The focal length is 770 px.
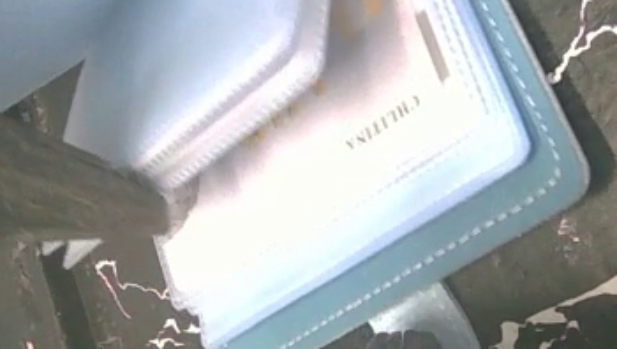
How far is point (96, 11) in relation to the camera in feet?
0.54

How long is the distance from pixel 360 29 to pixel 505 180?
3.9 centimetres

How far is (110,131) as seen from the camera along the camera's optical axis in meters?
0.15

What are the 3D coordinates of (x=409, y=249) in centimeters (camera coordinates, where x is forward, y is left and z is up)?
(14.1, -1.9, -1.4)

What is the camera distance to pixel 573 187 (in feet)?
0.40

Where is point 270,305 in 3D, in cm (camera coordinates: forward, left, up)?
(16.3, 0.8, -2.8)

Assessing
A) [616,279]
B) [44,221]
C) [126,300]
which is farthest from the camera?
[126,300]

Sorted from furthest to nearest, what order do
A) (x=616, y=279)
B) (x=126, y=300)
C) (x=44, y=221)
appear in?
(x=126, y=300)
(x=44, y=221)
(x=616, y=279)

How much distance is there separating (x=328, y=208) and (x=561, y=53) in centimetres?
5.1

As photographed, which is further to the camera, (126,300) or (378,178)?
(126,300)

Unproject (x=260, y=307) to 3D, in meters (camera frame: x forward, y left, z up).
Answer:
(0.165, 0.010, -0.029)

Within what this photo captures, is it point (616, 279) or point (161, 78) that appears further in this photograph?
point (161, 78)

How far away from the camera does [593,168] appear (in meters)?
0.12

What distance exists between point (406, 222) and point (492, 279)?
0.02 metres

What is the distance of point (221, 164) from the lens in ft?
0.54

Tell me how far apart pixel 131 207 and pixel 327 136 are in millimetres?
38

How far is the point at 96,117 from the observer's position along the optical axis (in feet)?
0.53

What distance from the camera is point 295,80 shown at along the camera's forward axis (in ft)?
0.41

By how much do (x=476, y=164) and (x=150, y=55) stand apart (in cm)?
6.4

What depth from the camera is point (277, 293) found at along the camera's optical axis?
6.28 inches

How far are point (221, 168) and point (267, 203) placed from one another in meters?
0.01

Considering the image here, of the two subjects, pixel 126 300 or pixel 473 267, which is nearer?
pixel 473 267

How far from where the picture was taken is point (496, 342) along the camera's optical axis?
13.8cm
